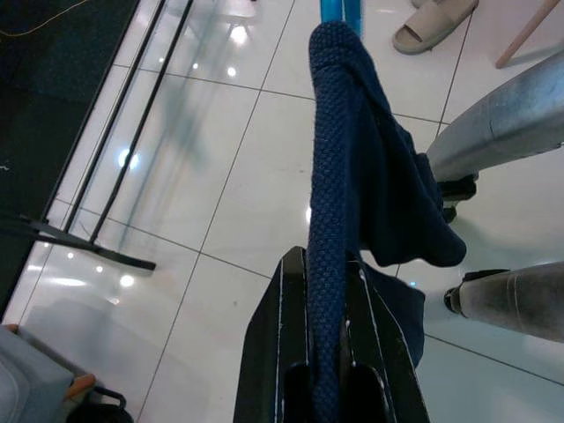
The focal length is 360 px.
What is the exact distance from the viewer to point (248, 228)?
3.214 ft

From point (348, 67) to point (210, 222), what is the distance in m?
0.950

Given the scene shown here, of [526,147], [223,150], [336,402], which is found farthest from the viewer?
[223,150]

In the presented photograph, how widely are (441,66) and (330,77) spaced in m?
1.073

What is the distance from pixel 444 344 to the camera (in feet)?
2.579

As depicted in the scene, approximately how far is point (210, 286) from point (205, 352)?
0.551ft

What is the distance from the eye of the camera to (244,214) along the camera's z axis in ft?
3.254

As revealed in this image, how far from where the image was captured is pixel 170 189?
3.456 ft

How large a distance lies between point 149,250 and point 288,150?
1.608 ft

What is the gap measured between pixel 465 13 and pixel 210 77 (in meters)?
0.767

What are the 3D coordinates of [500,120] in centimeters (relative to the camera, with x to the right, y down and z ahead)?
(23.1, -9.5, 37.9)

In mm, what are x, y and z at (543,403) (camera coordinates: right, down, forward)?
(522, 391, 717)

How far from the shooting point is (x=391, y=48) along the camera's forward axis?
3.415 ft

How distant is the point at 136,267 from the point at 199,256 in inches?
7.86

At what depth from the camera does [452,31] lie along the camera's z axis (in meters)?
1.012

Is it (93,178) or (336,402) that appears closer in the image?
(336,402)

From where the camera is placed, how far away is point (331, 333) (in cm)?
6.8

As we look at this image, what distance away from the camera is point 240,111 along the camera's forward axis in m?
1.072

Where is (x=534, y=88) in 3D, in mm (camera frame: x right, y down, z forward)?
(233, -113, 331)

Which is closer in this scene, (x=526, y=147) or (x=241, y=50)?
(x=526, y=147)

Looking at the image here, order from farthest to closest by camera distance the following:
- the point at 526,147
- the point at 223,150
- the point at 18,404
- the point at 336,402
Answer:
the point at 223,150 → the point at 18,404 → the point at 526,147 → the point at 336,402

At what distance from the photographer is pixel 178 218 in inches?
40.31
